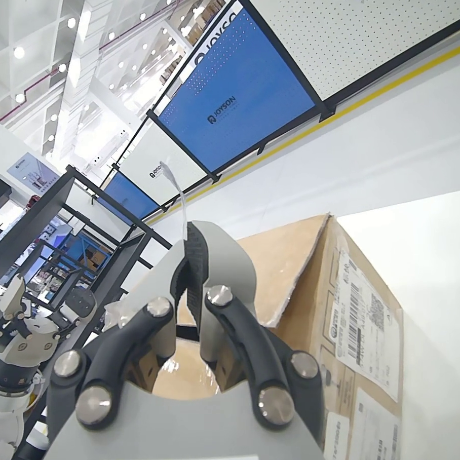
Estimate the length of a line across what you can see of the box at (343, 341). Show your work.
True size ~ 20.5 cm
Opposite edges: (286, 225), (398, 454)
Size in pixels = sqrt((398 - 286)**2 + (454 - 225)**2) = 255 px
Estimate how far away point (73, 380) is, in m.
0.065
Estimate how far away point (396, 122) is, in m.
1.360
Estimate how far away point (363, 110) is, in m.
1.688
